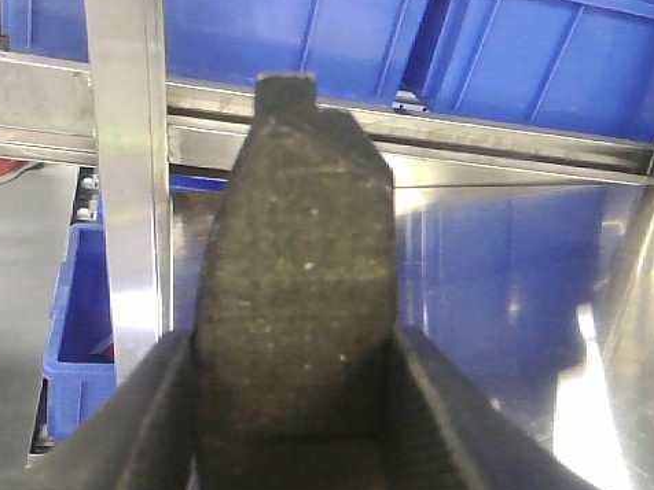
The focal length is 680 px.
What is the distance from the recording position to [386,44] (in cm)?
77.8

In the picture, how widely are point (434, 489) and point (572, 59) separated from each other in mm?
799

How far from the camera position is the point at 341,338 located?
10.9 cm

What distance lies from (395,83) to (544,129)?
181mm

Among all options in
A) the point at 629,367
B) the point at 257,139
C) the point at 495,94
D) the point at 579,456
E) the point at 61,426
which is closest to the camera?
the point at 257,139

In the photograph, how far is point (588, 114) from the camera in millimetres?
844

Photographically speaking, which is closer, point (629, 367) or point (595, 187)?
point (629, 367)

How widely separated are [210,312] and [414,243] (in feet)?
1.750

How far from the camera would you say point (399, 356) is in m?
0.107

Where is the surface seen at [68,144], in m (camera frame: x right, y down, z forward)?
(-0.259, -0.100, 0.664)

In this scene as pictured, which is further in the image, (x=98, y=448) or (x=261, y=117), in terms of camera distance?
(x=261, y=117)

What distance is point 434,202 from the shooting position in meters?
0.704

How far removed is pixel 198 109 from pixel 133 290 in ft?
0.657

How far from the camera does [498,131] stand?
30.30 inches

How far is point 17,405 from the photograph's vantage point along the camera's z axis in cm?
145.5

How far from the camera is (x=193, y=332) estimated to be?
0.372 ft

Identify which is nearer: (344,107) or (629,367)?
(629,367)

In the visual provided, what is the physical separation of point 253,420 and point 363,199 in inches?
1.56

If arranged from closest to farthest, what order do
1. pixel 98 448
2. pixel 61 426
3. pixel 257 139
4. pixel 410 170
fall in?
pixel 98 448 → pixel 257 139 → pixel 410 170 → pixel 61 426

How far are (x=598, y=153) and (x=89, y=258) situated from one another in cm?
79.0

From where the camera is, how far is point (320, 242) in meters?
0.106

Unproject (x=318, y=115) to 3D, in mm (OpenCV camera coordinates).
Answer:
(-1, -22, 112)

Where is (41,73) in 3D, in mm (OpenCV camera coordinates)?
(-264, -159, 612)
